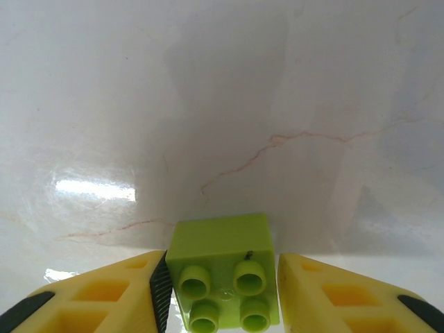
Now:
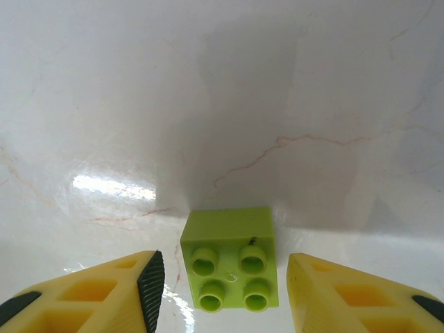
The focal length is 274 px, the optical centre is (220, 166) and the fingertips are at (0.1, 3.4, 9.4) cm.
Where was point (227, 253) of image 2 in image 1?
[220, 270]
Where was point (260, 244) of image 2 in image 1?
[257, 258]
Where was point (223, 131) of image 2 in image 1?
[210, 131]
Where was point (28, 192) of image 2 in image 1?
out of view
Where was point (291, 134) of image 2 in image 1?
[287, 132]
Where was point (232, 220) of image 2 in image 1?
[225, 231]
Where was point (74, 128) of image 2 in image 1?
[36, 133]
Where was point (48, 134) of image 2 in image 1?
[5, 142]
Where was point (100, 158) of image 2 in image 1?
[70, 167]
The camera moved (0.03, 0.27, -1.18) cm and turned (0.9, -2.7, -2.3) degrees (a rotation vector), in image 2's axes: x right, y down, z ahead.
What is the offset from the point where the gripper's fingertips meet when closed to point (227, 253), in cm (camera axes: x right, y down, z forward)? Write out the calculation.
In image 1: (220, 270)
Lens distortion: small
Corrected for the turn = (220, 270) rotated by (-0.9, 2.7, 2.3) degrees = (229, 275)
Disparity in y = 275 - 253 = 22 px
Pixels from centre = 275 - 166 = 109 px
Depth = (focal length * move down - pixels from centre * move ahead) / disparity = (274 * 0.27 - 109 * (-1.18)) / 22 = (73.98 - (-128.62)) / 22 = 202.6 / 22 = 9.2 cm
Right of the camera = (x - centre x) * depth / focal length = (227 - 220) * 9.2 / 274 = 0.2 cm
Down from the camera = (y - centre y) * depth / focal length = (253 - 166) * 9.2 / 274 = 2.9 cm
Offset = (right, down, depth) - fingertips = (0.2, 2.9, 9.2) - (0.1, 3.4, 9.4) = (0.1, -0.5, -0.2) cm
Between the fingers? yes
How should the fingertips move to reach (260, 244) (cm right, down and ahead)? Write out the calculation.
In image 1: (257, 258)
Lens distortion: small
Corrected for the turn = (257, 258) rotated by (-0.9, 2.7, 2.3) degrees = (267, 265)
Disparity in y = 265 - 244 = 21 px
Pixels from centre = 265 - 166 = 99 px
Depth = (focal length * move down - pixels from centre * move ahead) / disparity = (274 * 0.27 - 99 * (-1.18)) / 21 = (73.98 - (-116.82)) / 21 = 190.8 / 21 = 9.1 cm
Right of the camera = (x - centre x) * depth / focal length = (260 - 220) * 9.1 / 274 = 1.3 cm
Down from the camera = (y - centre y) * depth / focal length = (244 - 166) * 9.1 / 274 = 2.6 cm
Offset = (right, down, depth) - fingertips = (1.3, 2.6, 9.1) - (0.1, 3.4, 9.4) = (1.2, -0.8, -0.3) cm
Between the fingers? yes
